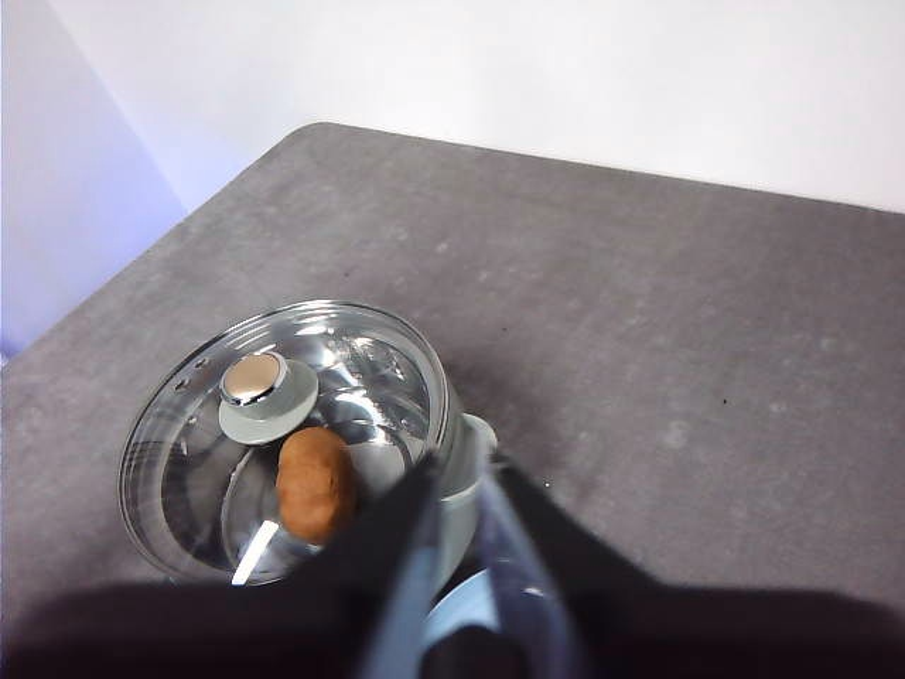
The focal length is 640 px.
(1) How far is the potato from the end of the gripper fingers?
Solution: From the end effector fingertips to the potato it is 357 mm.
